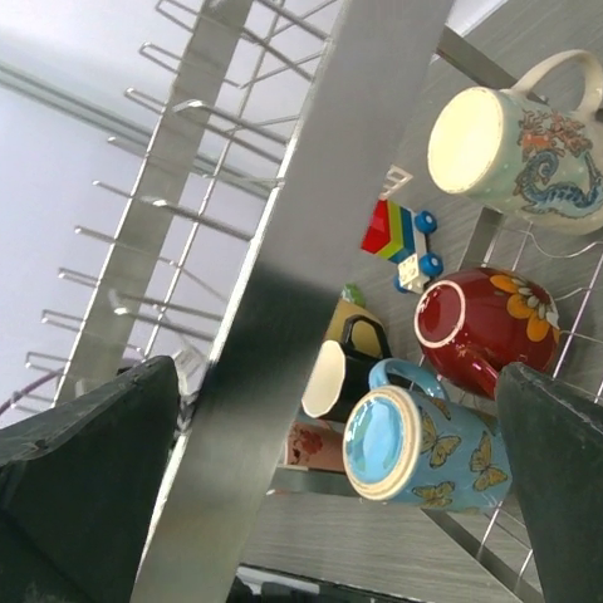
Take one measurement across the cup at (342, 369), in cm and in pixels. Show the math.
True size ~ 12.8 cm
Edge pixels: (312, 417), (375, 320)
Size in the image = sqrt((375 - 312)**2 + (417 - 320)**2) = 116 px
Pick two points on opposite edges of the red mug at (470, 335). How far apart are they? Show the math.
True size ~ 11.3 cm
Edge pixels: (426, 357), (551, 296)
Size in the image = sqrt((551 - 426)**2 + (357 - 296)**2) = 139 px
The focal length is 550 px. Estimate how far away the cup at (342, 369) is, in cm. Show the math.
Distance = focal length * true size / size in the image = 550 * 12.8 / 116 = 60.7 cm
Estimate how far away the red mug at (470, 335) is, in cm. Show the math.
Distance = focal length * true size / size in the image = 550 * 11.3 / 139 = 44.7 cm
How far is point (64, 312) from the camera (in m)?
0.880
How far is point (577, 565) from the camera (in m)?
0.099
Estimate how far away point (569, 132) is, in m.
0.379
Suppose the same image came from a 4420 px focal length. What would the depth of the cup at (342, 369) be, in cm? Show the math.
Distance = focal length * true size / size in the image = 4420 * 12.8 / 116 = 487.7 cm
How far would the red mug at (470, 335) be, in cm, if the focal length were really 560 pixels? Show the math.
Distance = focal length * true size / size in the image = 560 * 11.3 / 139 = 45.5 cm
